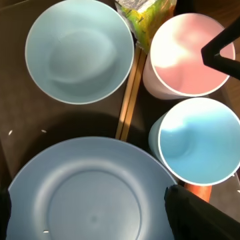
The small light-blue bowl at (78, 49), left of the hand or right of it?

Left

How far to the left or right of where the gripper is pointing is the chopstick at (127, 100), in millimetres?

Right: 50 millimetres

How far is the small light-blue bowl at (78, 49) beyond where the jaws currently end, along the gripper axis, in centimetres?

Around 22.3 centimetres

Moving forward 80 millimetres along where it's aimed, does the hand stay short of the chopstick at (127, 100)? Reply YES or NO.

YES

